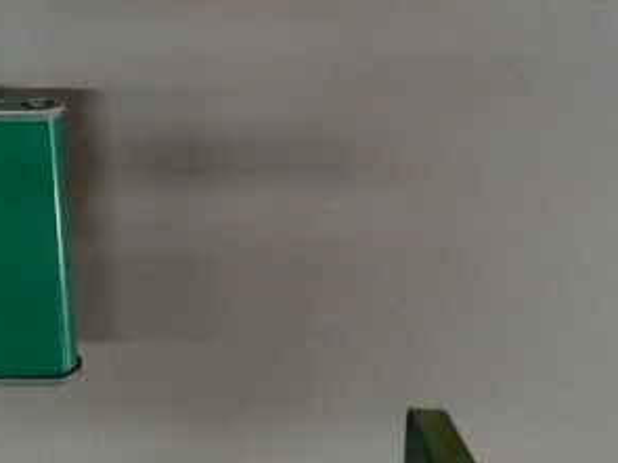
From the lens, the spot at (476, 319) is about 0.54 metres away.
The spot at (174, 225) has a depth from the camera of 0.49 metres.
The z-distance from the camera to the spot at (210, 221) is 0.49 metres.
